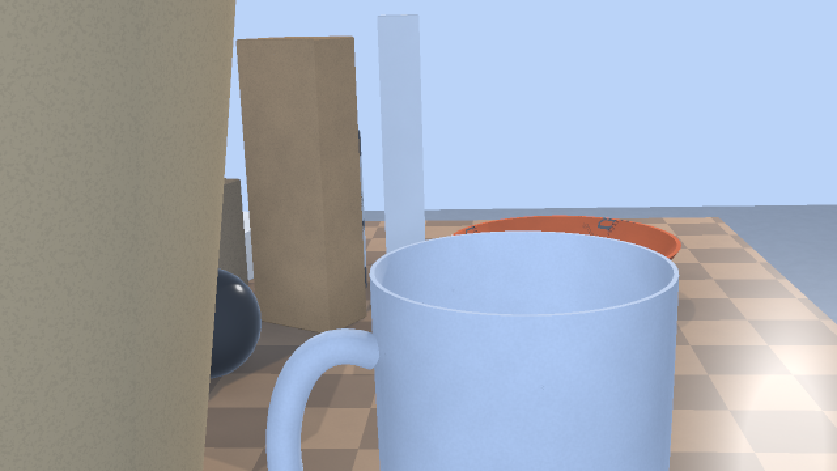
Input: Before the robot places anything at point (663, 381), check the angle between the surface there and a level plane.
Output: Roughly 89°
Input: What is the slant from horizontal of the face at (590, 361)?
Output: Roughly 90°
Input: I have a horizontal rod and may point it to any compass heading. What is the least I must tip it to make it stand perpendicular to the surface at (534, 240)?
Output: Roughly 0°
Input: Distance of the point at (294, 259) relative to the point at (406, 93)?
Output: Roughly 13.7 centimetres
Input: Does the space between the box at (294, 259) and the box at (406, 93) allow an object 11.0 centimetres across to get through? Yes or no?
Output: No
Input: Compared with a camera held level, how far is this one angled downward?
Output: Roughly 14°
